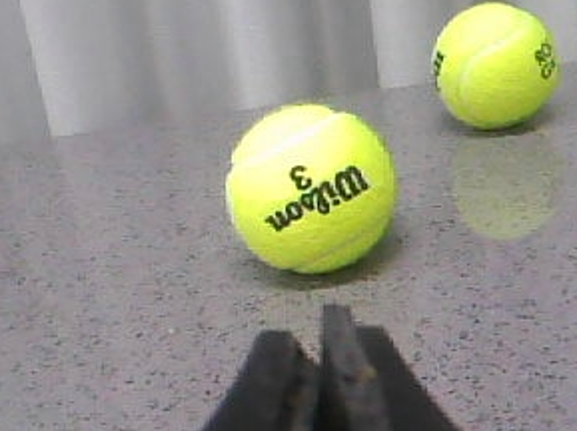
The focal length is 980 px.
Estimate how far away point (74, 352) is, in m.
0.37
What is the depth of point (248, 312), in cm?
37.5
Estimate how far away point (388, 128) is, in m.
0.58
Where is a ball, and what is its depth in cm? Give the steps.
Location: (310, 184)
Edges: (290, 270), (331, 108)
Span in pixels = sqrt((331 - 290)**2 + (270 - 108)**2) = 167 px
Real span ~ 6.6 cm
Depth = focal length * real span / span in pixels = 980 * 6.6 / 167 = 38.7 cm
